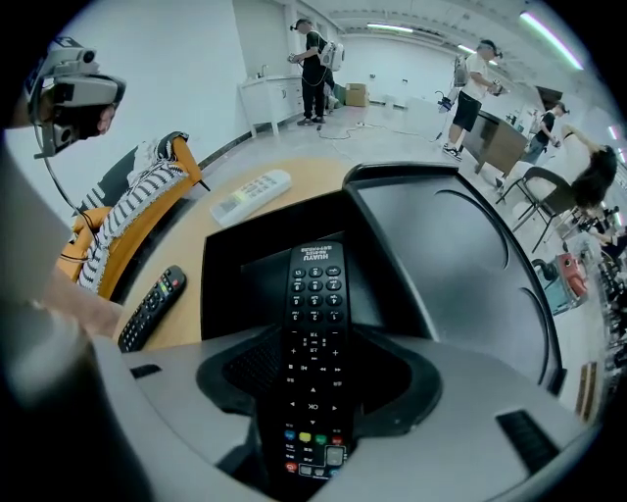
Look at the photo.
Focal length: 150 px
Input: Give me the range from the camera to the point at (x=401, y=131).
1. 804 mm
2. 1699 mm
Output: 2
Input: How far does the camera sit from the long black remote control at pixel (x=313, y=314)?
1. 99 mm
2. 64 mm
3. 41 mm
4. 153 mm
Output: 1
Input: From the camera, how far is the point at (x=303, y=206)?
1. 204 mm
2. 117 mm
Output: 2
Input: i need the depth for the open black container at pixel (x=230, y=275)
1. 47 mm
2. 133 mm
3. 79 mm
4. 28 mm
Output: 2
Input: Which one is more distant from the lens: the point at (x=266, y=194) or the point at (x=371, y=198)?
1. the point at (x=266, y=194)
2. the point at (x=371, y=198)
Output: 1
